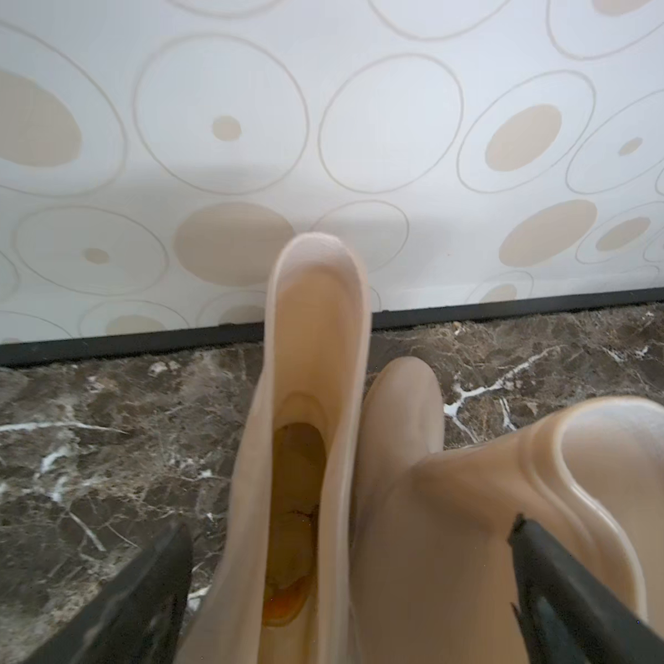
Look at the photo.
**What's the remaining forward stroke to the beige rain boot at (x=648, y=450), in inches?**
Approximately 1.4 in

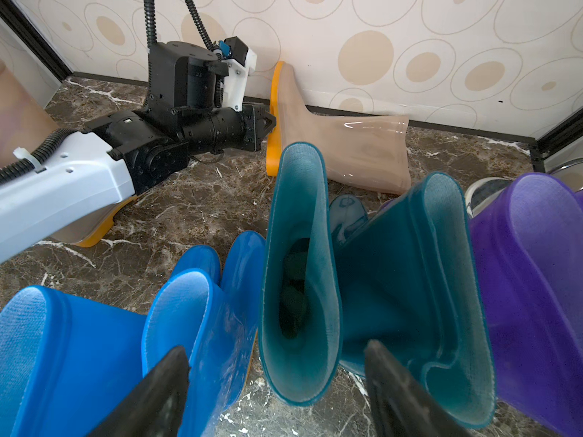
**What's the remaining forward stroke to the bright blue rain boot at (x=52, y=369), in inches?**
Approximately 1.3 in

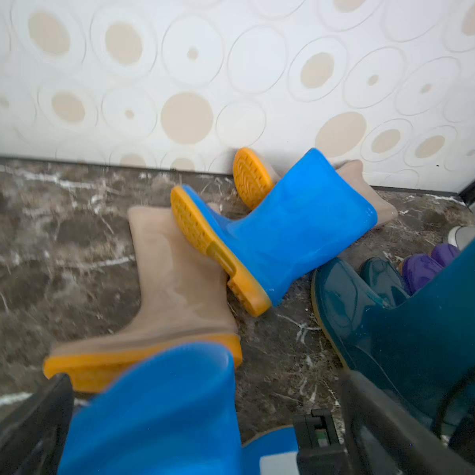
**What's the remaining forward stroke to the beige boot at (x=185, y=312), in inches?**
Approximately 8.4 in

